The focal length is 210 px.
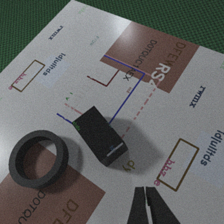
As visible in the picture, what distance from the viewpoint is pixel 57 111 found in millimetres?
432

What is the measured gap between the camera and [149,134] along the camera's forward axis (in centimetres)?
37.0

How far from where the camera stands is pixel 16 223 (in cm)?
35.5

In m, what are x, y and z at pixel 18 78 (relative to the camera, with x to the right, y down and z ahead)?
(-0.211, -0.076, 0.491)

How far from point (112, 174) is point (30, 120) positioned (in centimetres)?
20.6

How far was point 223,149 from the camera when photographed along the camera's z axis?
1.088 ft

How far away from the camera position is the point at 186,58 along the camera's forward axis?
42.0 centimetres

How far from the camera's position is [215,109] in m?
0.363

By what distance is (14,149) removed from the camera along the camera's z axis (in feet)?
1.270

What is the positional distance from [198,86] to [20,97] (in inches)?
14.73

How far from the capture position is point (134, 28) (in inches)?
19.10

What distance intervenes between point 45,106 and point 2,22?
208.7cm

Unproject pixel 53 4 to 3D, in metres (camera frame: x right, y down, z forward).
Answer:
(-0.569, -1.038, 2.065)

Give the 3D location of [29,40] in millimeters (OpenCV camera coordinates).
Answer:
(-731, -634, 1912)

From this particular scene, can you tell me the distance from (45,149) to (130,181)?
172 mm

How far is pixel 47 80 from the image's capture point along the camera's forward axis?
0.472m
